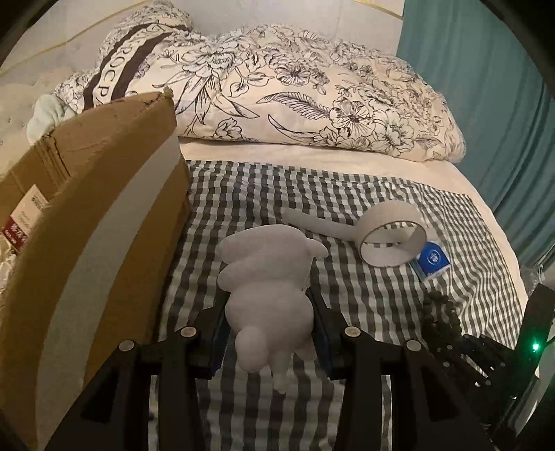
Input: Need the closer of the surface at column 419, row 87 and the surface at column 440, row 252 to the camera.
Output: surface at column 440, row 252
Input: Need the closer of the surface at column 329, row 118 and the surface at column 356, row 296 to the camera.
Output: surface at column 356, row 296
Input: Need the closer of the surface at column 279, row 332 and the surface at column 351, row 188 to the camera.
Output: surface at column 279, row 332
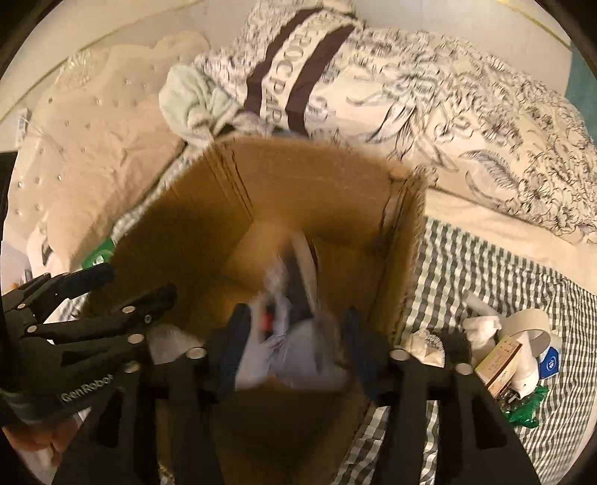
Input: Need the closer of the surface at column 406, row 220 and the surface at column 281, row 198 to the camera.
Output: surface at column 406, row 220
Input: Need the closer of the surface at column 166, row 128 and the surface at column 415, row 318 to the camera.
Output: surface at column 415, row 318
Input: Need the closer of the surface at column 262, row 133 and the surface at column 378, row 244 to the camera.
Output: surface at column 378, row 244
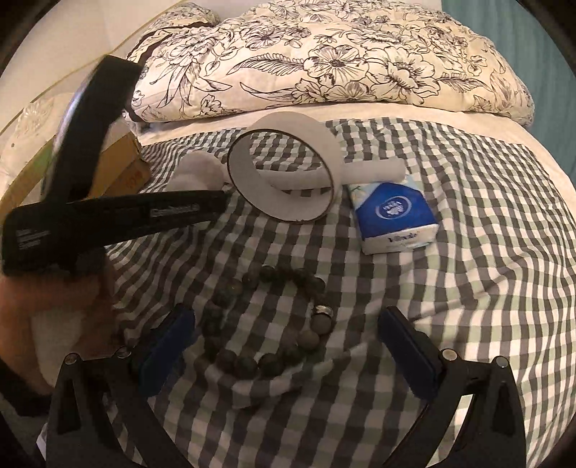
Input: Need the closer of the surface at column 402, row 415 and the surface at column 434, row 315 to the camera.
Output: surface at column 402, row 415
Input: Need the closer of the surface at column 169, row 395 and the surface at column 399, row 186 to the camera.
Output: surface at column 169, row 395
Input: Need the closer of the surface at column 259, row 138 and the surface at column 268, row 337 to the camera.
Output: surface at column 268, row 337
